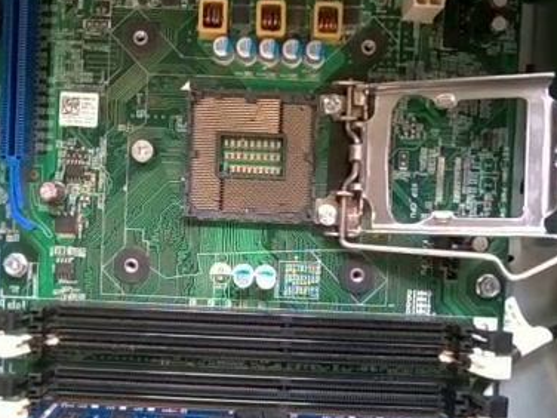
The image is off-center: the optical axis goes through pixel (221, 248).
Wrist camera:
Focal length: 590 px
What is the position of the processor socket in m, measured from the camera along the axes x right, y down, z forward? Answer: [0.010, -0.031, 0.194]
